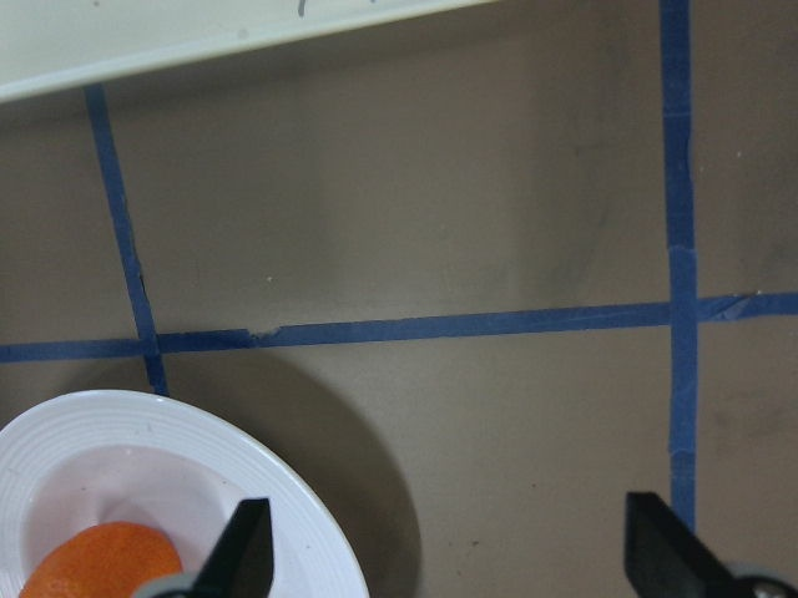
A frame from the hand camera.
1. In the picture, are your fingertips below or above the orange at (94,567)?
Above
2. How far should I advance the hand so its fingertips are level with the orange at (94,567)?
4.0 inches
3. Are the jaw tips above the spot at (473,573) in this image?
Yes
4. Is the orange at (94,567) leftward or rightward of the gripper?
Left
